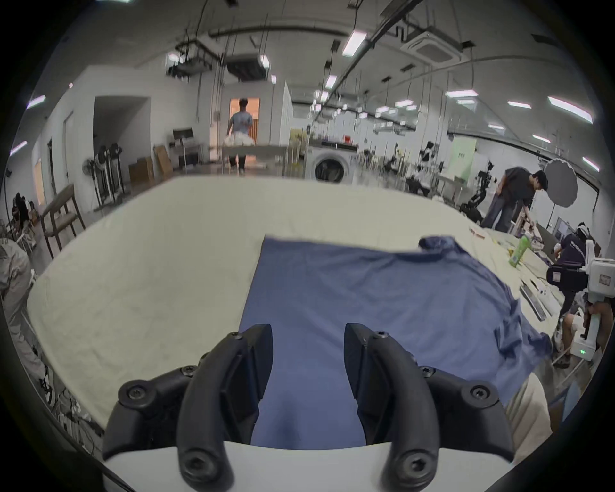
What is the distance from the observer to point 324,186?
0.944 meters

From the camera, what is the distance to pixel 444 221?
75.4 cm

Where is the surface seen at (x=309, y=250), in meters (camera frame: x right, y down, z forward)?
(0.004, 0.010, 0.394)

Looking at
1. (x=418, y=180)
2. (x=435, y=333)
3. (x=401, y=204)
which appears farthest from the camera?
(x=418, y=180)

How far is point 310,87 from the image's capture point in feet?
19.011

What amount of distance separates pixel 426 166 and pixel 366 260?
17.181 ft

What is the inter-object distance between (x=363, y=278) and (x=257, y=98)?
7.331 meters

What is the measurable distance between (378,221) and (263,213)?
1.286ft

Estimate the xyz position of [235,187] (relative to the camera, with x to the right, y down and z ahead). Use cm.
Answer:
(-34.1, -27.6, 78.1)

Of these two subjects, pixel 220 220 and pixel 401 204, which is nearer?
pixel 220 220

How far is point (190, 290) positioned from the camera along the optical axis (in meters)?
0.263

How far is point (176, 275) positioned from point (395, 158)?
899.6 cm

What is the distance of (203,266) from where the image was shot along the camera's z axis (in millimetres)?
316

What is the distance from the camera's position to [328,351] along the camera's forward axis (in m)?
0.213

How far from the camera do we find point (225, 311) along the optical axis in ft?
0.801

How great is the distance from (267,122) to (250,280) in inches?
276.71

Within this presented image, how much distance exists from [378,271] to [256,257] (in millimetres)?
258

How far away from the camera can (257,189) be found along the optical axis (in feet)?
2.554

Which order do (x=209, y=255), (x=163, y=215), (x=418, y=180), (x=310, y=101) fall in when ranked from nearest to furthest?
(x=209, y=255) < (x=163, y=215) < (x=418, y=180) < (x=310, y=101)

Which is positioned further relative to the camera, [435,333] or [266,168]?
[266,168]

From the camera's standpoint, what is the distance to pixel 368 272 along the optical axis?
1.175ft

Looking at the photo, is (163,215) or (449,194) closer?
(163,215)

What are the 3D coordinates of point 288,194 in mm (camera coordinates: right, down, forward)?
(-80, -216, 740)
